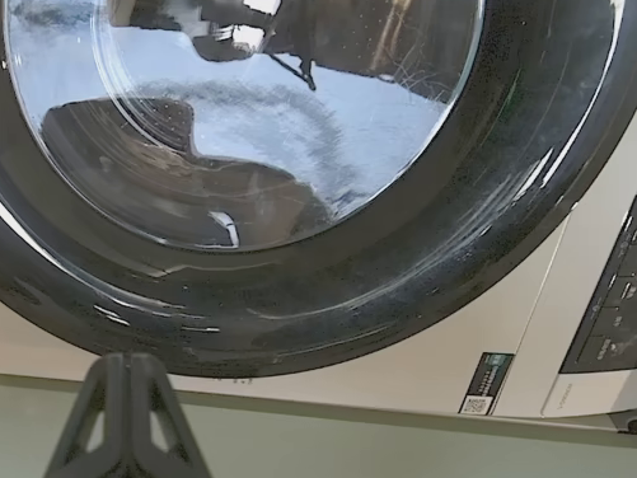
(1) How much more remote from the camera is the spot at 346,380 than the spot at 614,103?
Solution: Looks like 11.9 cm.
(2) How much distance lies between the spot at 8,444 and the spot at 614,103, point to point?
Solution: Close to 55.4 cm.
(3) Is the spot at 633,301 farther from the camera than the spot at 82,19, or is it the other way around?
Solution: The spot at 633,301 is the farther one.
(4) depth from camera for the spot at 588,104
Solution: Estimated at 41.0 cm.
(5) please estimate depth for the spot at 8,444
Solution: Looks like 55.3 cm.
